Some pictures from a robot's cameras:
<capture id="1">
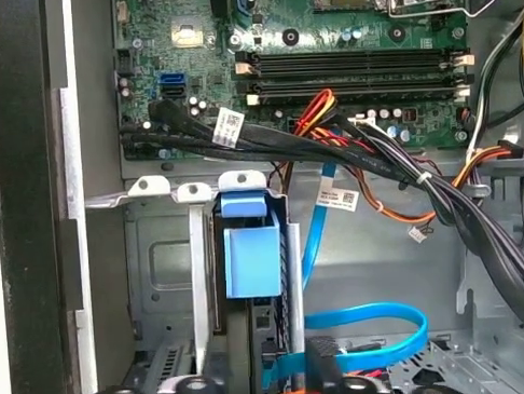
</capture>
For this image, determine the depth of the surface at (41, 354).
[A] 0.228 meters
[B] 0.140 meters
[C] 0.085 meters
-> B
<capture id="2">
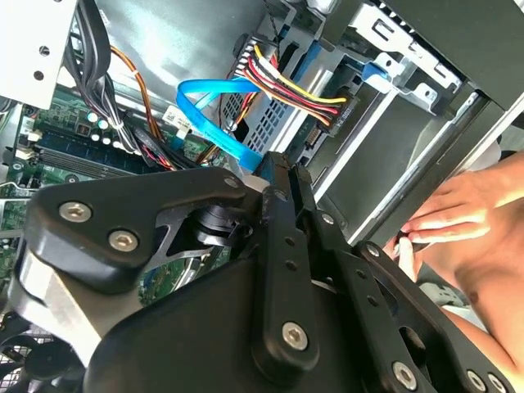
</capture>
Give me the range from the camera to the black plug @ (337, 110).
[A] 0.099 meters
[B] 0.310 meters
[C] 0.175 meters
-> C
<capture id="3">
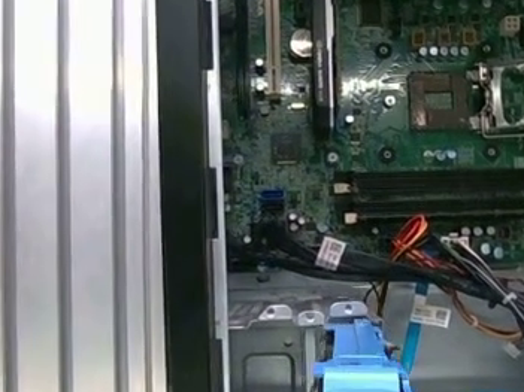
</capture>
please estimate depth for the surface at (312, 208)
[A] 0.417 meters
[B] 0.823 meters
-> A
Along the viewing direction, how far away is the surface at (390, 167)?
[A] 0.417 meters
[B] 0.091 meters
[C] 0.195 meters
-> A
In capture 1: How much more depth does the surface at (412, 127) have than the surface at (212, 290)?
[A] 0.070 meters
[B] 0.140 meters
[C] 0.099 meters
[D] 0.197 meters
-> B
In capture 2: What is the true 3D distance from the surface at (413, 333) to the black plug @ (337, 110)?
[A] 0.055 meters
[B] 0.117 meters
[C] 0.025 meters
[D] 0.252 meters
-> B
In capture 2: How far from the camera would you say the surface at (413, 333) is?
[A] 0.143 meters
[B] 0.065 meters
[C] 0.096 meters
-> C
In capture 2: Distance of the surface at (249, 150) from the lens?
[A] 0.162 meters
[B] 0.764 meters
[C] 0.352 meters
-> A
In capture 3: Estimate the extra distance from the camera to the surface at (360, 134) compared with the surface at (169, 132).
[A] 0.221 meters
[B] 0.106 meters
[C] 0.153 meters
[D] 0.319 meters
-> C
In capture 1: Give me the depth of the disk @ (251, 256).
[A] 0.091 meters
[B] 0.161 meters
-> B
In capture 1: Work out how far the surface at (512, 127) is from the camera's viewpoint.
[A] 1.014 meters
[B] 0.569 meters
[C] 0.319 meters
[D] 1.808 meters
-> C
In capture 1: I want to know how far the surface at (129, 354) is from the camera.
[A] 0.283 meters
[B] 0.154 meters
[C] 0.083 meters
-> A
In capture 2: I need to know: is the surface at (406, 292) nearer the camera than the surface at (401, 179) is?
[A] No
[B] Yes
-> B
